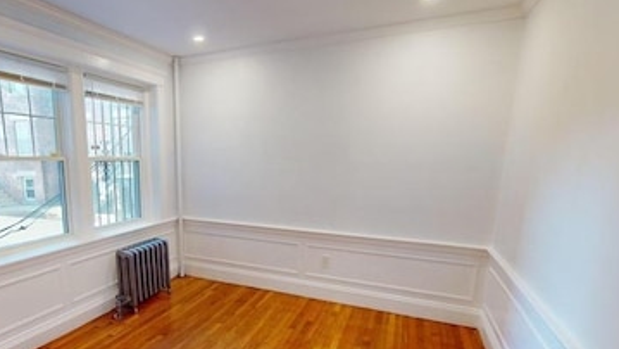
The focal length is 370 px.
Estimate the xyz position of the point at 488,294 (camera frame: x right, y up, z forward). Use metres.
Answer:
(1.31, -0.96, 3.15)

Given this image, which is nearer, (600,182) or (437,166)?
(600,182)

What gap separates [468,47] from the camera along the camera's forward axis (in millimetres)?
3290

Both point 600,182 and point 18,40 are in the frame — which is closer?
point 600,182

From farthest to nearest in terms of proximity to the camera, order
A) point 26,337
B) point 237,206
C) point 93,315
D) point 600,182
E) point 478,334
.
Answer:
1. point 237,206
2. point 478,334
3. point 93,315
4. point 26,337
5. point 600,182

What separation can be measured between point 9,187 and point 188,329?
1719mm

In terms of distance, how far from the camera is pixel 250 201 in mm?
3819

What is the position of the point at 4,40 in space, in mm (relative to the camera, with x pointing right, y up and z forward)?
(-1905, 842, 2057)

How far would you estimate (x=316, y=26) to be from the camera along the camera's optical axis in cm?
329

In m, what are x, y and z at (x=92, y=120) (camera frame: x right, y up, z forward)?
(-1.90, 0.48, 2.94)

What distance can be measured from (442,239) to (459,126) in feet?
2.98

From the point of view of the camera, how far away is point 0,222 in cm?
214

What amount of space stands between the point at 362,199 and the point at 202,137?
175 centimetres

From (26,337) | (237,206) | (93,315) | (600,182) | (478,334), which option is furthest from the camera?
(237,206)

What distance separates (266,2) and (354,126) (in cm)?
131

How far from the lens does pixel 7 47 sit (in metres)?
2.13

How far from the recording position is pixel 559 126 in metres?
2.24

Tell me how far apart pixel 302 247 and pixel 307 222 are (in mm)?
267

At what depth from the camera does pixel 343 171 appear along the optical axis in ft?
11.7

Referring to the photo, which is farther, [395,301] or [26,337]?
[395,301]

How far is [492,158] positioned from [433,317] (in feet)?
4.54

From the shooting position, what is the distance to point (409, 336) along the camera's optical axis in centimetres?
306

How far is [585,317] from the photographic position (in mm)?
1664
